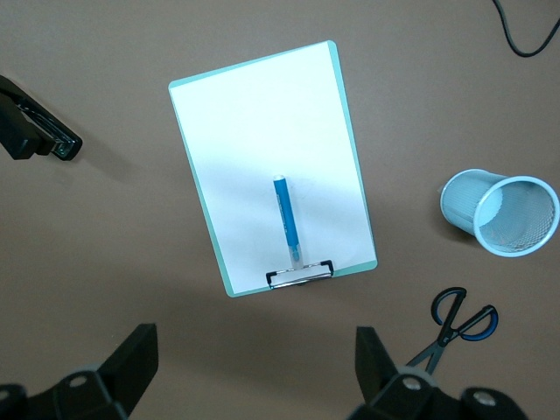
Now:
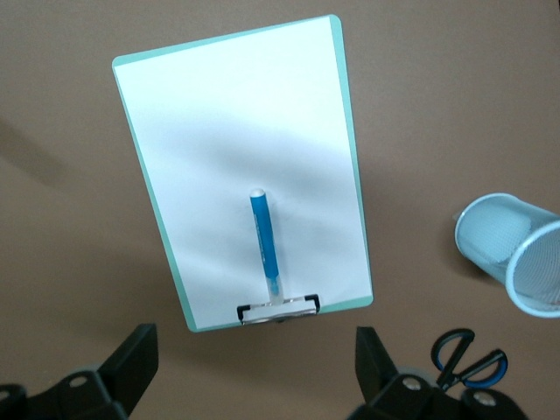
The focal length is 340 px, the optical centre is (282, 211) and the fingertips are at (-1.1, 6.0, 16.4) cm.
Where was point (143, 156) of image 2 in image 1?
[191, 154]
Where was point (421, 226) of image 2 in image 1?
[412, 199]
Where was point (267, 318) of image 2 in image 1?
[290, 282]
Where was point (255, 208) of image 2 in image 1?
[278, 189]
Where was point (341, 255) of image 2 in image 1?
[349, 226]
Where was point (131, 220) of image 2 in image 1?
[182, 206]
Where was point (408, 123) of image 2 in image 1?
[393, 118]
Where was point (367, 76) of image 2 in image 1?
[359, 84]
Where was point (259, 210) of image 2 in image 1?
[281, 191]
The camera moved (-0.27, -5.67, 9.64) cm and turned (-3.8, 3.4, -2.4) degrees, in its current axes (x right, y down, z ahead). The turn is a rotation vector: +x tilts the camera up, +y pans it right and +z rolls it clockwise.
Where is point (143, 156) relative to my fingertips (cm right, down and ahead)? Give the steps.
Same point in image 1: (191, 154)
Lens distortion: small
Corrected for the turn = (191, 154) rotated by (3.8, -3.4, 2.4) degrees = (171, 125)
Shift in y = 125 - 156 = -31 px
Pixels from centre = 125 - 211 = -86 px
Depth = (focal length × move down - pixels from centre × move ahead) / shift = (340 × (-5.67) - (-86) × 9.64) / (-31) = (-1927.8 - (-829.04)) / (-31) = -1098.76 / (-31) = 35.4 cm
Right of the camera = (x - centre x) × depth / focal length = (143 - 282) × 35.4 / 340 = -14.5 cm
Down from the camera = (y - centre y) × depth / focal length = (156 - 211) × 35.4 / 340 = -5.7 cm
Offset = (right, down, depth) - fingertips = (-14.5, -5.7, 35.4) - (-1.1, 6.0, 16.4) = (-13.4, -11.7, 19.0) cm
Is that point where the fingertips would close? no
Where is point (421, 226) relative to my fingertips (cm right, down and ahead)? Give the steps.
Same point in image 1: (412, 199)
Lens distortion: small
Corrected for the turn = (412, 199) rotated by (3.8, -3.4, 2.4) degrees = (391, 182)
Shift in y = 182 - 226 = -44 px
Pixels from centre = 182 - 211 = -29 px
Depth = (focal length × move down - pixels from centre × move ahead) / shift = (340 × (-5.67) - (-29) × 9.64) / (-44) = (-1927.8 - (-279.56)) / (-44) = -1648.24 / (-44) = 37.5 cm
Right of the camera ≈ 15.5 cm
Down from the camera ≈ 1.6 cm
Offset = (right, down, depth) - fingertips = (15.5, 1.6, 37.5) - (-1.1, 6.0, 16.4) = (16.6, -4.4, 21.1) cm
Is that point where the fingertips would close? no
